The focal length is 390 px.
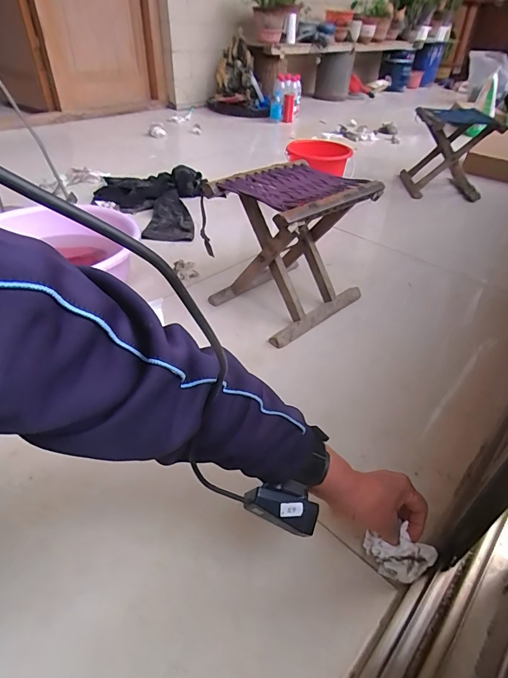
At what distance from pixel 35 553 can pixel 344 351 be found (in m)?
0.594

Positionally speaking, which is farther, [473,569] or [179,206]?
[179,206]

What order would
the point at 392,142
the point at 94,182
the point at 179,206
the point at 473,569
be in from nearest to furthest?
the point at 473,569, the point at 179,206, the point at 94,182, the point at 392,142

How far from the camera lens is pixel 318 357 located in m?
0.770

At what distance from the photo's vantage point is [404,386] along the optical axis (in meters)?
0.753

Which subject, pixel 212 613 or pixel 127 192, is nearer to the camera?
pixel 212 613

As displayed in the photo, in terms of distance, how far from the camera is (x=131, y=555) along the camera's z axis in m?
0.459

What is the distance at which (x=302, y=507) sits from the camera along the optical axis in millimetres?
376

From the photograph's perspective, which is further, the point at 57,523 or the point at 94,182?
the point at 94,182

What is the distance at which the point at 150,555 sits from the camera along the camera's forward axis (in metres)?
0.461

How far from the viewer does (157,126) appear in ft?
6.814

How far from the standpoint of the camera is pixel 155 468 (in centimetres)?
54.2

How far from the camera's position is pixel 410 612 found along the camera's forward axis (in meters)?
0.428

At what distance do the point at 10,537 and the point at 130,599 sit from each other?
16.6 cm

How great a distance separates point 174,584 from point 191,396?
28.2 cm

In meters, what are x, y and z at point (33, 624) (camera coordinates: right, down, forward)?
(-0.227, 0.293, 0.401)

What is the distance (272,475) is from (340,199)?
1.607 ft

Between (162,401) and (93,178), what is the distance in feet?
4.664

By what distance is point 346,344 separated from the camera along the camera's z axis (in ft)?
2.628

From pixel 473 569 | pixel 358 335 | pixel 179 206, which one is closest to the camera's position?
pixel 473 569

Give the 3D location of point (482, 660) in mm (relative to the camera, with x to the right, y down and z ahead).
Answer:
(226, 317, 385)

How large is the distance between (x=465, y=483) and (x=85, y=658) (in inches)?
19.71

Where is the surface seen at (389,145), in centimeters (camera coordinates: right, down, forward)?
(71.8, -102.5, 206.5)
